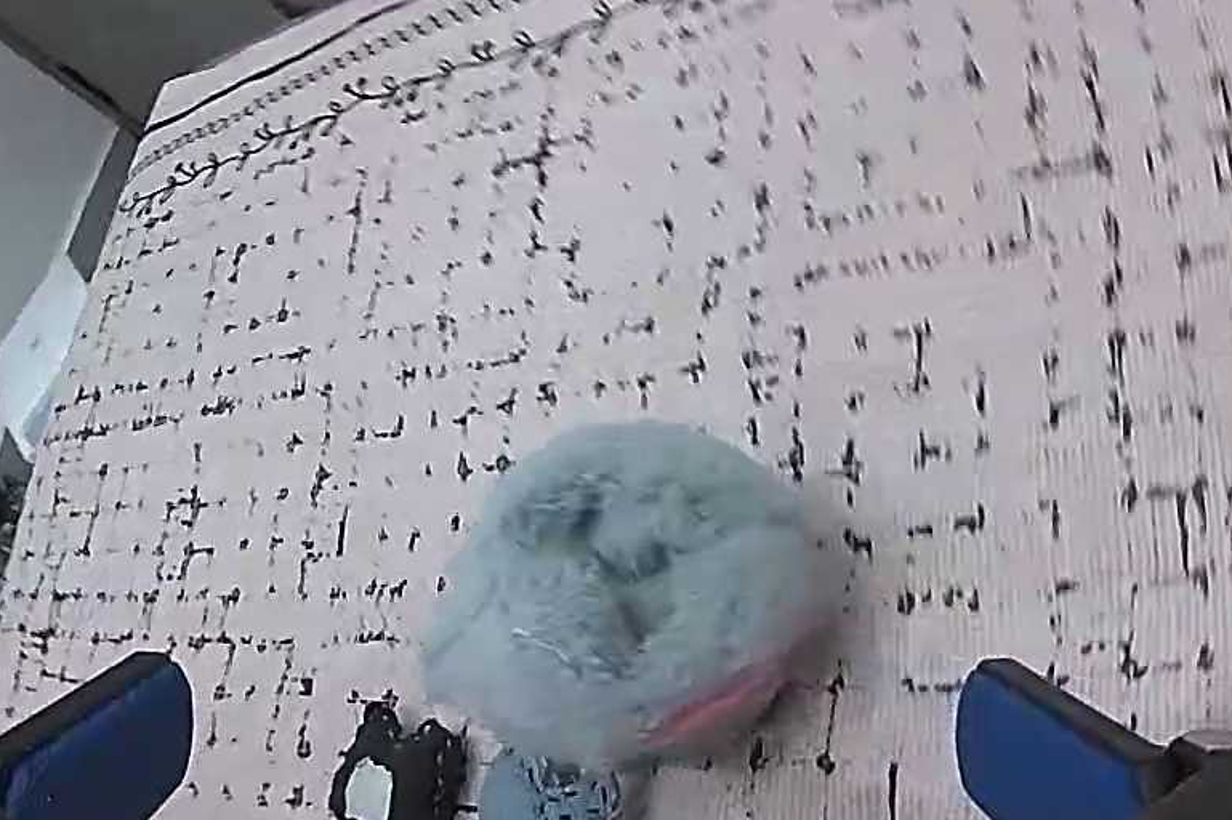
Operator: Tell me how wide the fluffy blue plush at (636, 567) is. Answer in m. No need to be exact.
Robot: about 0.07 m
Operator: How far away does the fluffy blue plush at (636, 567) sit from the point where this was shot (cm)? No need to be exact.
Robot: about 27 cm
